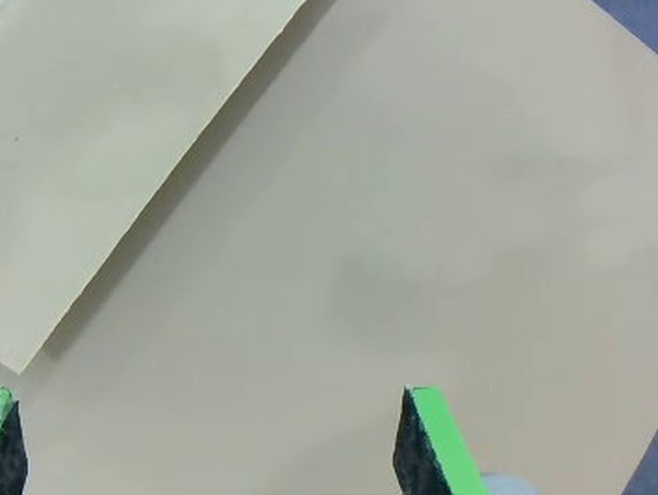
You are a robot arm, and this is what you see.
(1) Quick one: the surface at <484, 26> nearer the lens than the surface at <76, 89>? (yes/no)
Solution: No
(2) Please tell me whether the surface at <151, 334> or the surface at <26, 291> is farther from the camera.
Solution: The surface at <151, 334>
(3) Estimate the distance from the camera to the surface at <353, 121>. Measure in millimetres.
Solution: 415 millimeters
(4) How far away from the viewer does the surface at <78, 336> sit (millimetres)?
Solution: 372 millimeters
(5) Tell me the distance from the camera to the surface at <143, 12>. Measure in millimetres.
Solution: 331 millimeters
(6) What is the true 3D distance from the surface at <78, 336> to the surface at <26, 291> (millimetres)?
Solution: 54 millimeters
